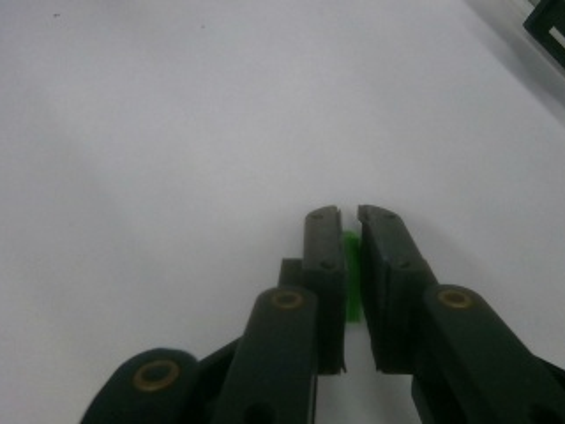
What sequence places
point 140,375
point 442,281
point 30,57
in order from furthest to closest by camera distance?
1. point 30,57
2. point 442,281
3. point 140,375

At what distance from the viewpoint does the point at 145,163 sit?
12.5cm

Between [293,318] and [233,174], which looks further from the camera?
[233,174]

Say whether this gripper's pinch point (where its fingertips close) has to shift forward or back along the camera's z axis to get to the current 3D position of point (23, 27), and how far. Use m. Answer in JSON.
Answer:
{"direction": "forward", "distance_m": 0.029}

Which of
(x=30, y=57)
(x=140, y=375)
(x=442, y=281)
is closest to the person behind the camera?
(x=140, y=375)

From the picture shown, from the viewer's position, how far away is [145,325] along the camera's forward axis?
0.376 ft

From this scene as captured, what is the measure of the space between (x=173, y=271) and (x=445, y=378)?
83mm

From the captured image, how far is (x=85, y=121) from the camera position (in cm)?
13.0

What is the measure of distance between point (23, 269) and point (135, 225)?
36mm

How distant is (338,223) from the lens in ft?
0.293

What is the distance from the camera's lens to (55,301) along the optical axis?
0.119m

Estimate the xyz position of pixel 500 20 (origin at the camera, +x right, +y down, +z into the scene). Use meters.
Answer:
(0.072, -0.064, 0.121)

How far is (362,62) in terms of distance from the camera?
0.123 m

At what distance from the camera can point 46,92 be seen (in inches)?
5.26

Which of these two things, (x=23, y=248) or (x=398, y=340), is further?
(x=23, y=248)

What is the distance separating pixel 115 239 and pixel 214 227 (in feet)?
0.100

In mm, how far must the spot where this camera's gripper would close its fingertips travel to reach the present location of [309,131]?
37

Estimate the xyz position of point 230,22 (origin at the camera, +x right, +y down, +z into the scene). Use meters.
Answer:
(-0.017, -0.065, 0.132)

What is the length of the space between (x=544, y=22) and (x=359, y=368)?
0.376 feet

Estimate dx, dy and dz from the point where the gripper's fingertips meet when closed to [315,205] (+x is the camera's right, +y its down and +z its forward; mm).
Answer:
(-9, -11, 5)

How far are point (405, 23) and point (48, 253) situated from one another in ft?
0.442

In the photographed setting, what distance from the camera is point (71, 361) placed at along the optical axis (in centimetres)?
11.5

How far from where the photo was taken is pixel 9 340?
4.66 inches

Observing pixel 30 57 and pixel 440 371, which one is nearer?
pixel 440 371

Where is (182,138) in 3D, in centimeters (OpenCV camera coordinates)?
(-3.1, -2.3, 12.5)

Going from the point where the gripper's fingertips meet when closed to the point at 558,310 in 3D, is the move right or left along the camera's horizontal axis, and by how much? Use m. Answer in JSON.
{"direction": "right", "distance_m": 0.059}

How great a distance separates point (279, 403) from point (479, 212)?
0.089 meters
